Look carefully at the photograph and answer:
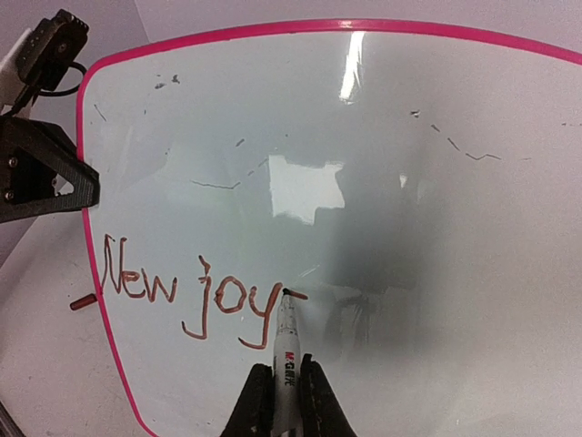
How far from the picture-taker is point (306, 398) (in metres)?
0.074

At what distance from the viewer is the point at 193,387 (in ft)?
0.598

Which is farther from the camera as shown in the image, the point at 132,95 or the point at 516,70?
the point at 132,95

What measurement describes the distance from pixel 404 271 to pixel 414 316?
24 millimetres

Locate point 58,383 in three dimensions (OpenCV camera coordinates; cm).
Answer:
(-28.0, 20.2, 28.2)

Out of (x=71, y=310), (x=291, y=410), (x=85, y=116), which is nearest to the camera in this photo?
(x=291, y=410)

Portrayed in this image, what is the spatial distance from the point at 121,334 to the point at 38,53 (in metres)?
0.198

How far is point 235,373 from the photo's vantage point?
169 mm

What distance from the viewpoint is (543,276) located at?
11.3cm

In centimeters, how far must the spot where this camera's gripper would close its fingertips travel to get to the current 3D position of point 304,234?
6.4

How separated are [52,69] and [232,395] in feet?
0.819

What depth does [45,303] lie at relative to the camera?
0.361 metres

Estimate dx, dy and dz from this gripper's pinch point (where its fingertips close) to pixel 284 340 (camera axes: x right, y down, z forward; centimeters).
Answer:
(-0.2, -0.8, 1.5)

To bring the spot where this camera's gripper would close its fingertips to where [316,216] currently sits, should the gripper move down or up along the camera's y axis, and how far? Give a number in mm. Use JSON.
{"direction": "up", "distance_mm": 53}

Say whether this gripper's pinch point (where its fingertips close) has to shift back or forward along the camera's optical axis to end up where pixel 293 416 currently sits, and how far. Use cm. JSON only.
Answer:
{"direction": "back", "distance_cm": 2.2}

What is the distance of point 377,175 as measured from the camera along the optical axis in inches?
4.93

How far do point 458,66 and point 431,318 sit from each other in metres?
0.112

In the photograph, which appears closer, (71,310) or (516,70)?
(516,70)

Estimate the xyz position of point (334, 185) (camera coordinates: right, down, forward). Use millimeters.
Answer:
(21, -15, 131)

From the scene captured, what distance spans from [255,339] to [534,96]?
0.180m

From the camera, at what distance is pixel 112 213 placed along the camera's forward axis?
0.166 meters

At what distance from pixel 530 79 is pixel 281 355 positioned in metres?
0.151

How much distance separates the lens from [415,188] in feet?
0.401

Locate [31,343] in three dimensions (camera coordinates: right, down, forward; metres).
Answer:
(-0.360, 0.175, 0.321)

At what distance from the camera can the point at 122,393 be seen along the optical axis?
0.274m

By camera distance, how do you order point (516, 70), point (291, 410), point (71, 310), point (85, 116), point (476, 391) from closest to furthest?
point (291, 410) < point (516, 70) < point (476, 391) < point (85, 116) < point (71, 310)

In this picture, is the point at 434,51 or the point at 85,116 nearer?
the point at 434,51
